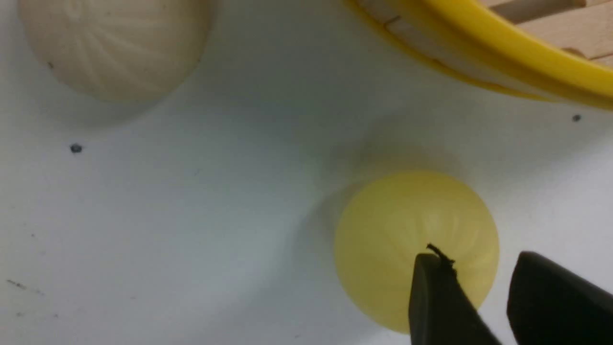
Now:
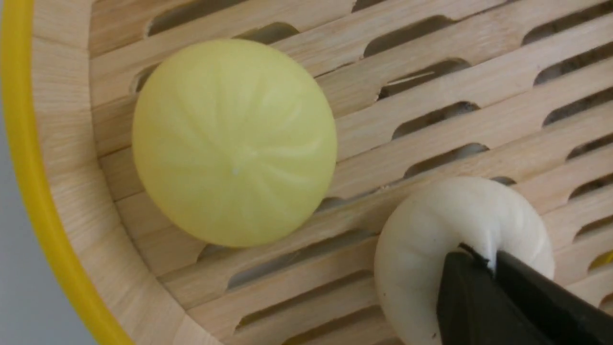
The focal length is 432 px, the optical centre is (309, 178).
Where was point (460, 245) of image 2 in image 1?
on the gripper
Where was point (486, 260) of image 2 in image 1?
on the gripper
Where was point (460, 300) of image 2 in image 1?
on the gripper
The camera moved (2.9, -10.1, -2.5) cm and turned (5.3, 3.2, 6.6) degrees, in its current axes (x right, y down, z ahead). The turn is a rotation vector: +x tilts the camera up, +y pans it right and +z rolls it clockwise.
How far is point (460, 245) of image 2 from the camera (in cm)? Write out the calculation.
Match in image 1: it moves with the camera, so can't triangulate
Estimated depth ≈ 11.3 cm
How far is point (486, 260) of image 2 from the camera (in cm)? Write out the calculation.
Match in image 1: it moves with the camera, so can't triangulate
Estimated depth ≈ 10.6 cm
